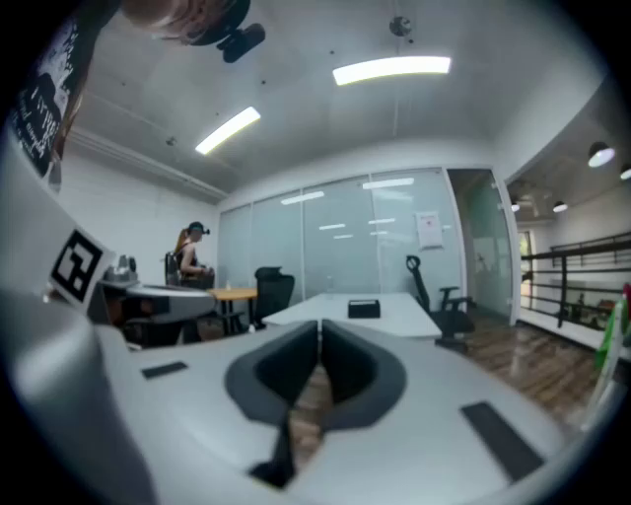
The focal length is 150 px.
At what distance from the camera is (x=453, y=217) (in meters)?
1.506

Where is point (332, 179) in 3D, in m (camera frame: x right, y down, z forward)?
(0.199, -1.081, 2.148)

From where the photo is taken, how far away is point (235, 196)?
119.00 inches

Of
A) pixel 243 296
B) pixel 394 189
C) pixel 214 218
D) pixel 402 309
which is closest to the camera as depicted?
pixel 402 309

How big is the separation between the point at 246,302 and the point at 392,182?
3128 mm

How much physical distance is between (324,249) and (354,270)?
1.685 ft

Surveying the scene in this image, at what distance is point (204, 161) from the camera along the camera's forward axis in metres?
2.648

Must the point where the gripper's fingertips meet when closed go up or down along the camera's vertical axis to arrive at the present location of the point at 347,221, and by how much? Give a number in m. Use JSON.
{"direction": "up", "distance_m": 0.438}

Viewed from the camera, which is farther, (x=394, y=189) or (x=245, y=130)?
(x=245, y=130)

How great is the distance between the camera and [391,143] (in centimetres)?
187.7

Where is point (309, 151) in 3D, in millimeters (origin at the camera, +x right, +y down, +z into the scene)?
(-196, -1780, 2403)

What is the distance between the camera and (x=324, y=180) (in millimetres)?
2194

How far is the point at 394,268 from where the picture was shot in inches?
68.09

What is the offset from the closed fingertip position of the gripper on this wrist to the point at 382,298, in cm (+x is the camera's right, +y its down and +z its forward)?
(60.0, 41.8, 120.3)

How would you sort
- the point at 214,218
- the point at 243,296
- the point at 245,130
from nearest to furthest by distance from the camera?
the point at 243,296 < the point at 245,130 < the point at 214,218

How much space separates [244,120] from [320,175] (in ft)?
4.498

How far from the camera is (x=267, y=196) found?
8.480ft

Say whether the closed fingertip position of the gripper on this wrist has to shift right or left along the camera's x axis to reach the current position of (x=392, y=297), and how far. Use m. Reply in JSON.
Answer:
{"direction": "right", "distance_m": 0.704}

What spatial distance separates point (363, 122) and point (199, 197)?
3871 millimetres

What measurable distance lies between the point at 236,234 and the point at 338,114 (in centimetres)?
297.7

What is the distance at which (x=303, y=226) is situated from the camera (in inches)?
88.96

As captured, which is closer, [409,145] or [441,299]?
[441,299]

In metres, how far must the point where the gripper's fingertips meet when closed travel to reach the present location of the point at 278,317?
0.941

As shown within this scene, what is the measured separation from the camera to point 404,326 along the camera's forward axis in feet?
2.062

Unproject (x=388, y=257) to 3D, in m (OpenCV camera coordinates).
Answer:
(0.875, 0.113, 1.769)

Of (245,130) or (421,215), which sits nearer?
(421,215)

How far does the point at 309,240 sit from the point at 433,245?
169.4 cm
